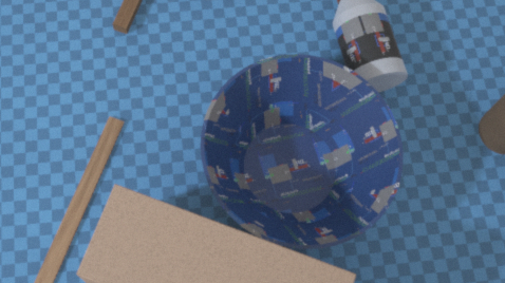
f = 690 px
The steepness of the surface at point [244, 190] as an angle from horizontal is 57 degrees.
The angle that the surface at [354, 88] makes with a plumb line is 28 degrees.
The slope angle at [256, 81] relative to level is 60 degrees.
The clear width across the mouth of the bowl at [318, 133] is 17 centimeters.
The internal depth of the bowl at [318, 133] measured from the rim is 7 centimeters.
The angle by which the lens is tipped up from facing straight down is 19 degrees.
